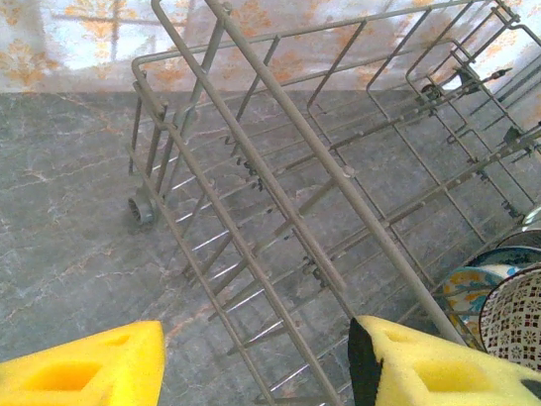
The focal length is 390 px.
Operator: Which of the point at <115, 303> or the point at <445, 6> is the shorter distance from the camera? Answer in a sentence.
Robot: Of the point at <115, 303> and the point at <445, 6>, the shallower in depth is the point at <115, 303>.
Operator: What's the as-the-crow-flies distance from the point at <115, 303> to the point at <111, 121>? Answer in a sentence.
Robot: From the point at <115, 303> to the point at <111, 121> it is 192 millimeters.
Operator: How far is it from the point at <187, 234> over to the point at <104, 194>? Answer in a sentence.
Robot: The straight-line distance between the point at <187, 234> and the point at <104, 194> is 87 millimeters.
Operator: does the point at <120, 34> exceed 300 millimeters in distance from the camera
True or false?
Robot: True.
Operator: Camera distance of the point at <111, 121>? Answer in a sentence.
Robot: The camera sees the point at <111, 121> at a depth of 401 millimeters.
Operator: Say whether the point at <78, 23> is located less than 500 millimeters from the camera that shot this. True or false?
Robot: True.
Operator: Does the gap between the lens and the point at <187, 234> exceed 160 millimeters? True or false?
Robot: True.
